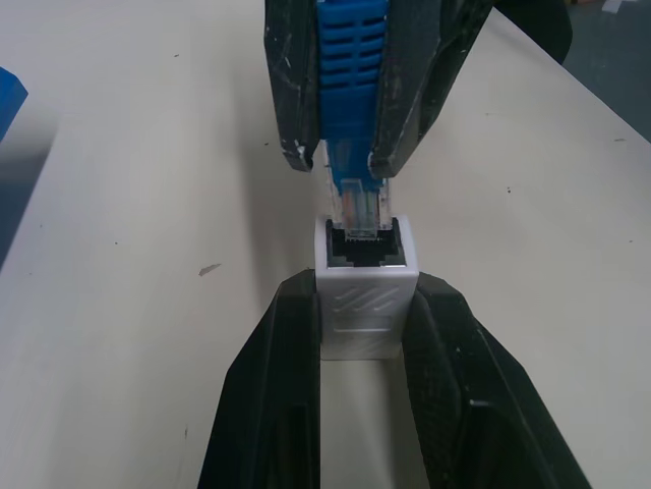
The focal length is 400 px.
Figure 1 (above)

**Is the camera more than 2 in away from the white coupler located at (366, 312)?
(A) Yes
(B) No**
A

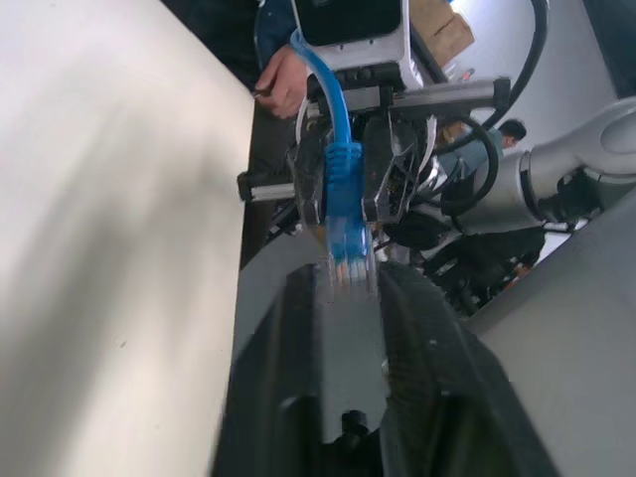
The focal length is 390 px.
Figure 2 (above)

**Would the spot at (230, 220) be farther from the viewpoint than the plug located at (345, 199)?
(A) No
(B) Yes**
B

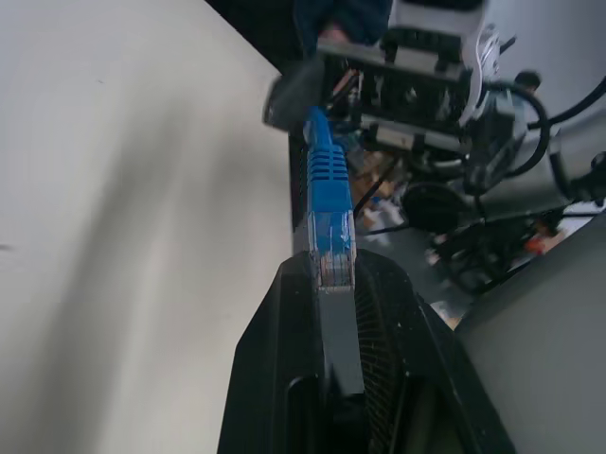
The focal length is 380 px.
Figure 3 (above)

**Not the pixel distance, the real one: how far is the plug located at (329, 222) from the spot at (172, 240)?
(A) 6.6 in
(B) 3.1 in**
A

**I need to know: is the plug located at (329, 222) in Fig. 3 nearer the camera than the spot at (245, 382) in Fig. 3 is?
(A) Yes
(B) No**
B

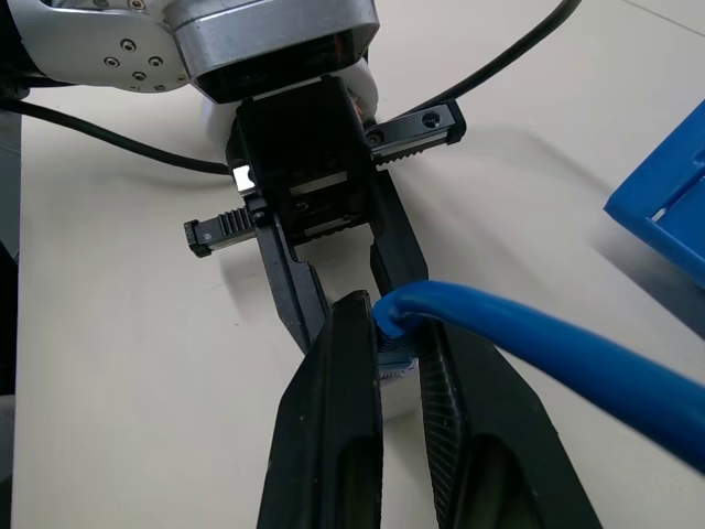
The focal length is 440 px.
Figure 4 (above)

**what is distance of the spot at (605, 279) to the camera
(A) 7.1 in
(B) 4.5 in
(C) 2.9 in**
A

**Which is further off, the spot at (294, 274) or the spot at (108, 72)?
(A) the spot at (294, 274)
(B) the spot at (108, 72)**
B

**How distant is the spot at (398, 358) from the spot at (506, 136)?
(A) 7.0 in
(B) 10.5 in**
A

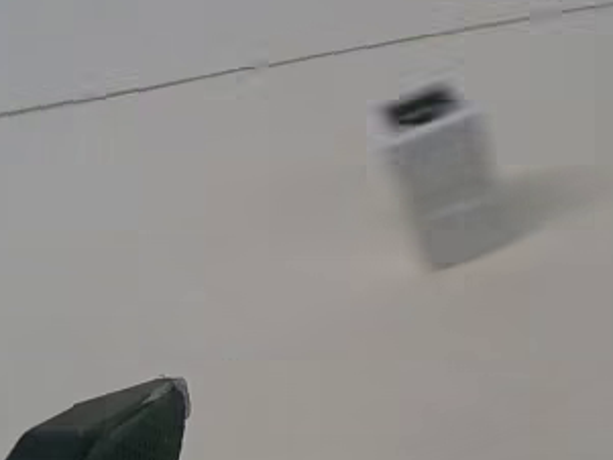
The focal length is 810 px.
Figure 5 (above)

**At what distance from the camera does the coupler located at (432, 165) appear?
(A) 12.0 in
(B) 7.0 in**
B

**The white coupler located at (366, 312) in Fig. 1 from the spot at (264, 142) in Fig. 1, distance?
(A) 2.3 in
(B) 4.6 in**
B

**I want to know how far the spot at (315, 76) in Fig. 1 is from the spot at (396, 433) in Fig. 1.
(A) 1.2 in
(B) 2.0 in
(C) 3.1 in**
C

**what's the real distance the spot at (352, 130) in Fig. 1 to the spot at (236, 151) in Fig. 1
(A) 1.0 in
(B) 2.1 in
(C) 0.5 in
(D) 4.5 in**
D

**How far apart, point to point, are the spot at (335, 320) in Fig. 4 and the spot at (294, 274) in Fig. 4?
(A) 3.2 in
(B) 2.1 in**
B

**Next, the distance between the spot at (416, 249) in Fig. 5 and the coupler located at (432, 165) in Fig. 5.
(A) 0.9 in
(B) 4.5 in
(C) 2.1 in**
A

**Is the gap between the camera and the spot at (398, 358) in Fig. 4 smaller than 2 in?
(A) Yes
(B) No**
B

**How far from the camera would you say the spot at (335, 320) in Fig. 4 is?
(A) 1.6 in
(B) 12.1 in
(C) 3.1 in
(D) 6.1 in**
C

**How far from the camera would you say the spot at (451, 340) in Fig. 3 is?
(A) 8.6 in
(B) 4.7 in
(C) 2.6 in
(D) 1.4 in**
C

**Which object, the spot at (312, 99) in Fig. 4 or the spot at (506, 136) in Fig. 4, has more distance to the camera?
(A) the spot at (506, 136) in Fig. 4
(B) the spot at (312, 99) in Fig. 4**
A

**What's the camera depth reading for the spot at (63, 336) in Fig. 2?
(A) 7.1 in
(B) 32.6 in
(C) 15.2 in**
A

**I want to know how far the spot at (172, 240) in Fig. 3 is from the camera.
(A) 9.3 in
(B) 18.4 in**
A

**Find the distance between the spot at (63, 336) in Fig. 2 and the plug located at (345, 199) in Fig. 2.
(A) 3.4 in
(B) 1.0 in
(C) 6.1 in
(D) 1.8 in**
C

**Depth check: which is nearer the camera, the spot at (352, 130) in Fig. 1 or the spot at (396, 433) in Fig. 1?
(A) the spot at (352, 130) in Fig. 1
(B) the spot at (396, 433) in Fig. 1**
A

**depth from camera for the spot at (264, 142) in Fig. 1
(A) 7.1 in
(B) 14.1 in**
A

